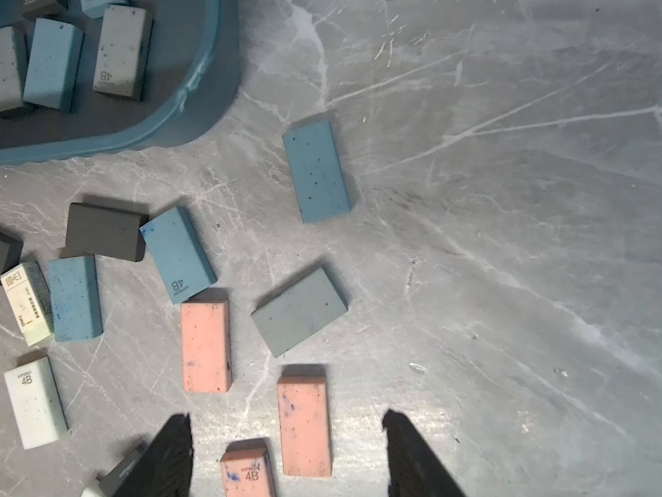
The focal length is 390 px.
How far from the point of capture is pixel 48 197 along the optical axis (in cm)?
21.4

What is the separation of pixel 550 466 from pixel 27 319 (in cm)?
28.3

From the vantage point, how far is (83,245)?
0.20 m

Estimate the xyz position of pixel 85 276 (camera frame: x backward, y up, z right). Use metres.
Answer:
(-0.206, -0.014, -0.138)

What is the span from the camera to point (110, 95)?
19.6 centimetres

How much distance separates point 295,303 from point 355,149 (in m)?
0.08

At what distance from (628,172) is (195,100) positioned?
197mm

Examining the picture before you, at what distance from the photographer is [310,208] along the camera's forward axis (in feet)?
0.64

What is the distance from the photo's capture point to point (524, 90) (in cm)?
19.2

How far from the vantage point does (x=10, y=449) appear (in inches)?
8.97

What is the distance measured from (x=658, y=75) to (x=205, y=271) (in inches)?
9.09

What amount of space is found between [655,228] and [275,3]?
0.686 ft

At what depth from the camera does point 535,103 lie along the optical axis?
19.2 centimetres

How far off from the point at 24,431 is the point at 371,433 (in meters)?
0.20

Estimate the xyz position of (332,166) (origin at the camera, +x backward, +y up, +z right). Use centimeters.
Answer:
(-19.2, 3.9, 0.0)

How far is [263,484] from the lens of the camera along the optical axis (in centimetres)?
20.6

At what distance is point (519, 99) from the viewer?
0.19 meters

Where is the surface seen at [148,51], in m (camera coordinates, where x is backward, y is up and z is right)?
(-0.199, 0.103, -0.102)
